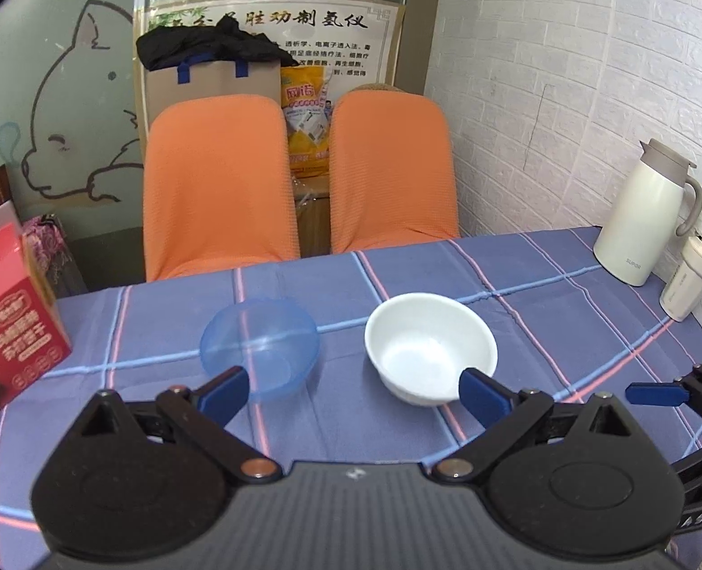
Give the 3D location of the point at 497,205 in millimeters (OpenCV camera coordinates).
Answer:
(449, -248, 942)

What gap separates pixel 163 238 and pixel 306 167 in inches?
22.97

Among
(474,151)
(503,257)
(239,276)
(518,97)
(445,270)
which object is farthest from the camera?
(474,151)

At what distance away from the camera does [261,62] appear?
0.822 metres

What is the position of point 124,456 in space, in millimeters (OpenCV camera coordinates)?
(-49, 36, 52)

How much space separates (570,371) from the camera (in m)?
0.308

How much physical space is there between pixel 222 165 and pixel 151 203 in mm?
194

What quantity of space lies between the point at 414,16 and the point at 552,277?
1.137m

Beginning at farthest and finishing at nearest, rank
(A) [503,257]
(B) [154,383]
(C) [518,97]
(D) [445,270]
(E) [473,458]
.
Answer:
1. (C) [518,97]
2. (A) [503,257]
3. (D) [445,270]
4. (B) [154,383]
5. (E) [473,458]

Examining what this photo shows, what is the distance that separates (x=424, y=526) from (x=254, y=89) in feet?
3.541

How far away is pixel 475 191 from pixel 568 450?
1.101m

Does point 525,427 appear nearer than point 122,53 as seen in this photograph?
Yes

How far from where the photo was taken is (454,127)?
1058 millimetres

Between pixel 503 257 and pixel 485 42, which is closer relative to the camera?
pixel 503 257

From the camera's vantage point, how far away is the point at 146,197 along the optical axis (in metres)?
0.672

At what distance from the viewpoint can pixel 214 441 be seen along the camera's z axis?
6.7 cm

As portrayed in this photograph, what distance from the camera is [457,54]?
92.9 cm

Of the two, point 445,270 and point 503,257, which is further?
point 503,257

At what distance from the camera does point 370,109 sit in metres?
0.775

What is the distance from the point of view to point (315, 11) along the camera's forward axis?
0.870 meters

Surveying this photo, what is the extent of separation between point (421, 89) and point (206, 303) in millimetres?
1252

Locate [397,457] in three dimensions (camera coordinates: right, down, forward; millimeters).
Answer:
(37, 137, 239)

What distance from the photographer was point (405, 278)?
0.410 meters
